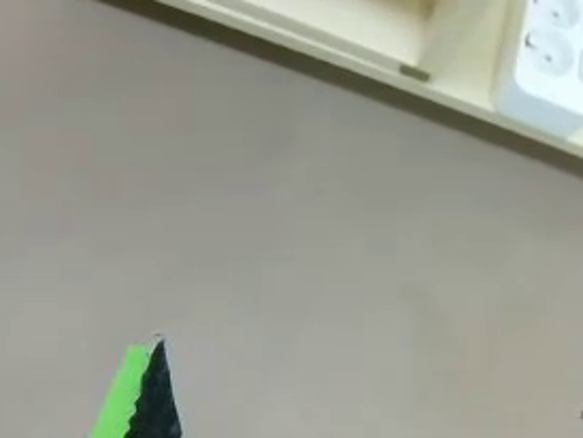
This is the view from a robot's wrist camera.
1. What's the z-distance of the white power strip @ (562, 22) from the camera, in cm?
Estimated at 51.4 centimetres.
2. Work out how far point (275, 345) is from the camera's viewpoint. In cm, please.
That's 50.9 centimetres.
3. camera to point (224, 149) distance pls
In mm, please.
Maybe 544 millimetres.
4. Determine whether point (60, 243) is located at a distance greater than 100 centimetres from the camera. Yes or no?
No.
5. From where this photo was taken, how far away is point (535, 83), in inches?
About 19.3 inches.
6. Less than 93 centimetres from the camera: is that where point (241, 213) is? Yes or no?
Yes.
